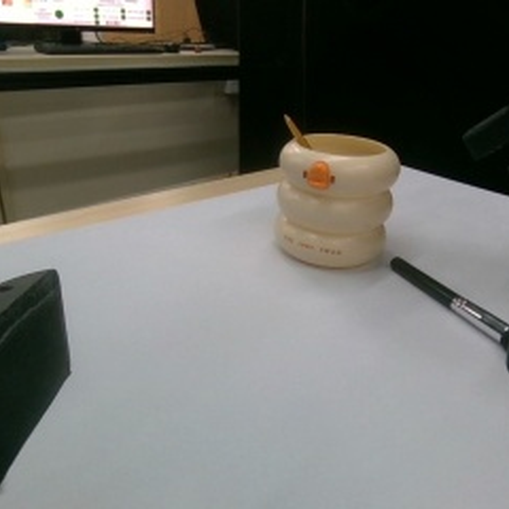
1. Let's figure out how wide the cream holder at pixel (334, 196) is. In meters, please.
Approximately 0.095 m.
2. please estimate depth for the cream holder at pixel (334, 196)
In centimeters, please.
Approximately 36.8 cm.
